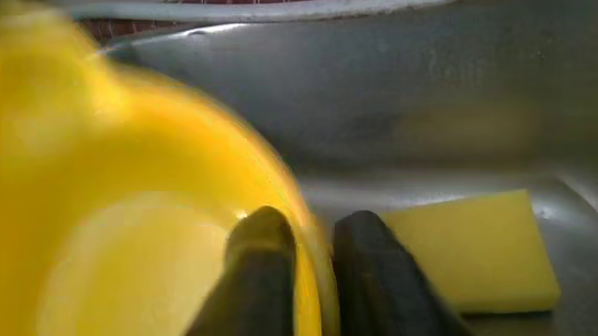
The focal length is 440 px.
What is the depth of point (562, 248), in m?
0.238
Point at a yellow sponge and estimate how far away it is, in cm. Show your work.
Location: (481, 253)
Edge pixels: (462, 198), (481, 313)
Size in pixels = √((481 − 462)² + (313 − 198)²) = 117 px
True size ≈ 6.7 cm
Depth = focal length × true size ÷ size in pixels = 440 × 6.7 ÷ 117 = 25.2 cm
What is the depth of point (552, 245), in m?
0.241
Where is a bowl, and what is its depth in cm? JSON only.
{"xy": [97, 273], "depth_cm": 14.4}
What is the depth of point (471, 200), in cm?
26.1
